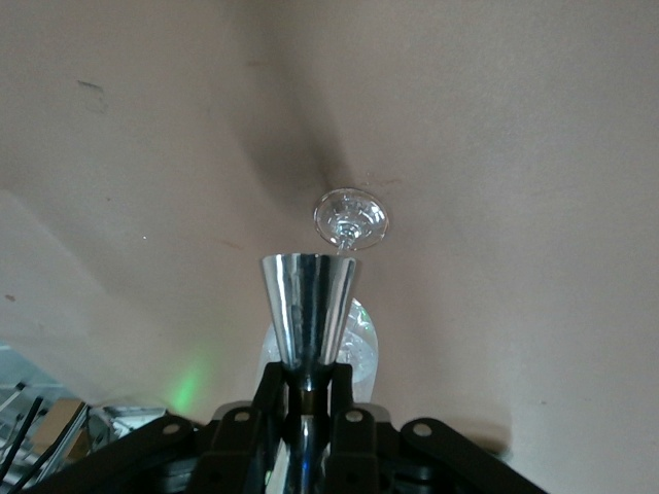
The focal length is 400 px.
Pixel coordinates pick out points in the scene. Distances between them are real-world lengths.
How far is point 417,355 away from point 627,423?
30.2 centimetres

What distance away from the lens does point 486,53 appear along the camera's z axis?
253mm

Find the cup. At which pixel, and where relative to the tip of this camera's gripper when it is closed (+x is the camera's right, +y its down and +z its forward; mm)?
(310,307), offset (3, -43, -25)

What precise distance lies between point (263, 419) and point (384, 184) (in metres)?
0.25

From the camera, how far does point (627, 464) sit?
60.3cm

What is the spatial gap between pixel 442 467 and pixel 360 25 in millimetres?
253

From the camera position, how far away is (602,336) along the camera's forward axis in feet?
1.36

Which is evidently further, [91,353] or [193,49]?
[91,353]

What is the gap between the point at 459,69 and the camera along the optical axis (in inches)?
10.32

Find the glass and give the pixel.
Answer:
(350,218)

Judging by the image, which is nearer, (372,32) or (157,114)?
(372,32)

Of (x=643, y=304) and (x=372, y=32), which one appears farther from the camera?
(x=643, y=304)

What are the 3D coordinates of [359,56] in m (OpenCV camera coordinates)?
(0.018, -0.131, 0.267)

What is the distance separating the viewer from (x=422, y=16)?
0.804ft

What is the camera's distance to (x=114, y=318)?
557 millimetres

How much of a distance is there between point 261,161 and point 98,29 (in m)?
0.15

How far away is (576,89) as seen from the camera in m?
0.26

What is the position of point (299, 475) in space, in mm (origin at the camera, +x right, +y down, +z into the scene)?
(-11, 75, 133)

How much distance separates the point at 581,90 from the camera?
258 millimetres
